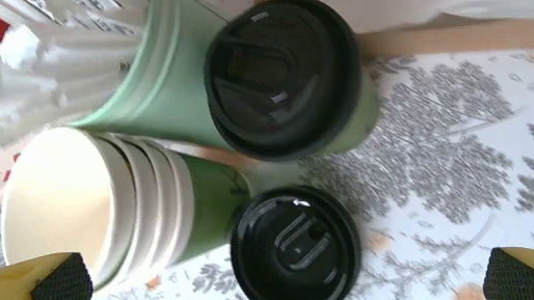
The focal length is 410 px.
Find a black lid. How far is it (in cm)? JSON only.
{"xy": [295, 247], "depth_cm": 28.7}
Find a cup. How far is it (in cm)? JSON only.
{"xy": [69, 192], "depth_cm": 23.1}
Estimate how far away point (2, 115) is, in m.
0.153
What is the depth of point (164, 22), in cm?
20.4
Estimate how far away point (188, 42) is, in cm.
22.1
